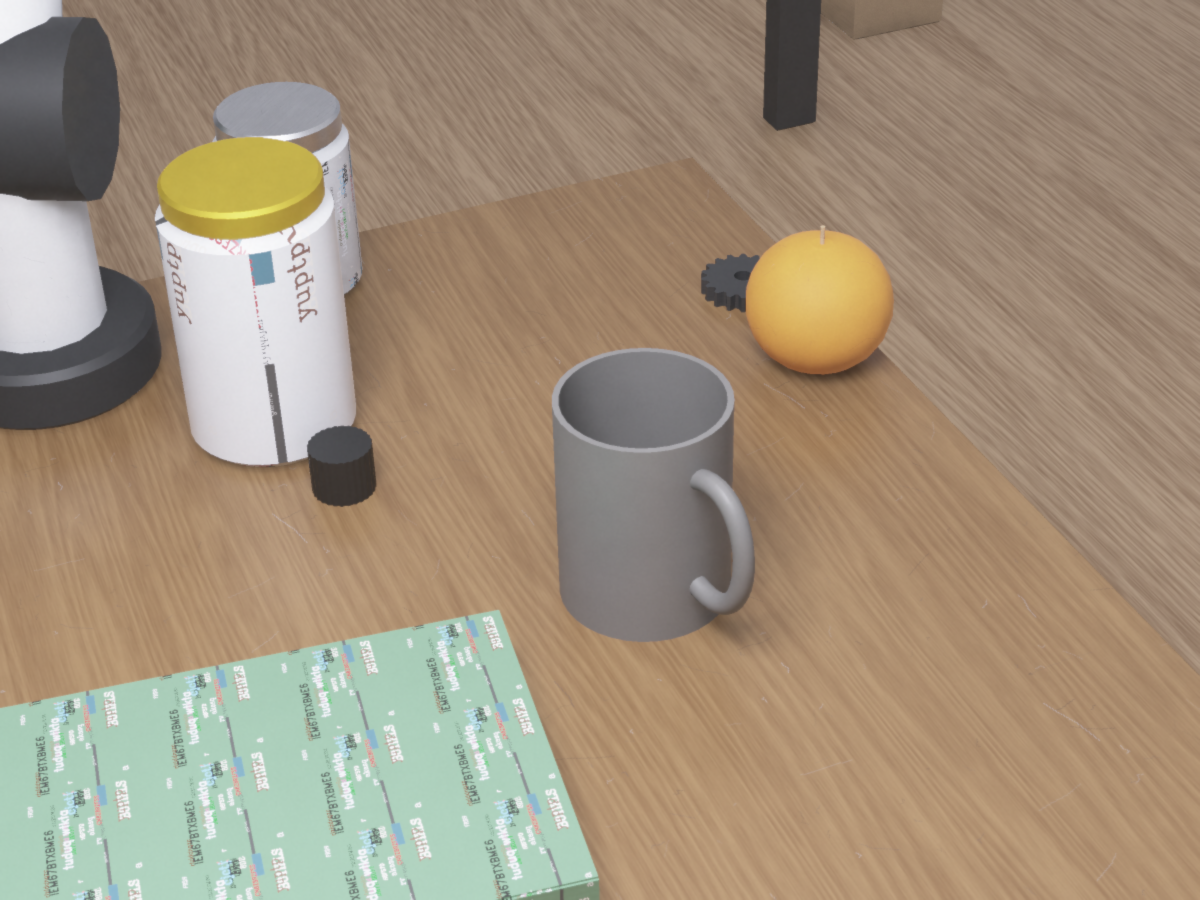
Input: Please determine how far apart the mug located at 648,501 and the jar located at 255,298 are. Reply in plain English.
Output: The Euclidean distance from the mug located at 648,501 to the jar located at 255,298 measures 9.2 inches.
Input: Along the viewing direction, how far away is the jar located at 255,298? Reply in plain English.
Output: From the lens, the jar located at 255,298 is about 39.9 inches away.
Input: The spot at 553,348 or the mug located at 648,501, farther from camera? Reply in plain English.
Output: Of the spot at 553,348 and the mug located at 648,501, the camera is farther from the spot at 553,348.
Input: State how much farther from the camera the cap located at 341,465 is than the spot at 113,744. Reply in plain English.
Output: The depth gap between the spot at 113,744 and the farther cap located at 341,465 is 6.6 inches.
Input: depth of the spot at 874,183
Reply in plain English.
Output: The z-distance from the camera to the spot at 874,183 is 122.4 inches.
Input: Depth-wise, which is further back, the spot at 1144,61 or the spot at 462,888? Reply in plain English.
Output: Of the spot at 1144,61 and the spot at 462,888, the camera is farther from the spot at 1144,61.
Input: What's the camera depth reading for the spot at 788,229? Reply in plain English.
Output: Looking through the camera, the spot at 788,229 is about 118.3 inches away.
